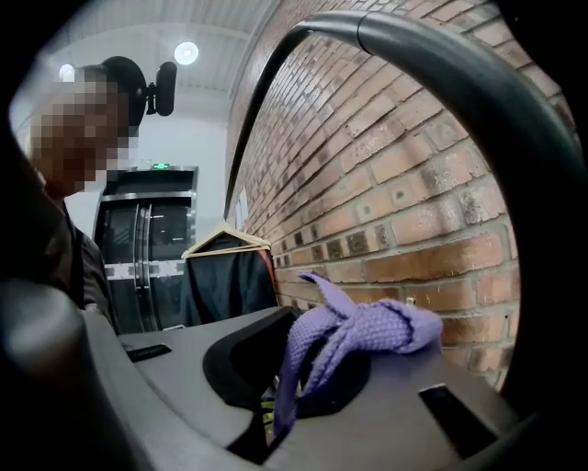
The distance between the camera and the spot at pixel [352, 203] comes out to 29.6 centimetres.
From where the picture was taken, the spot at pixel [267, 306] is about 56.7 centimetres away.
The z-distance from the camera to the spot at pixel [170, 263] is 182.3 centimetres.
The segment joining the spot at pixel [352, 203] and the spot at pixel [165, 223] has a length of 288.7 centimetres.
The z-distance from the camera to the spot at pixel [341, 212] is 32.4 centimetres.
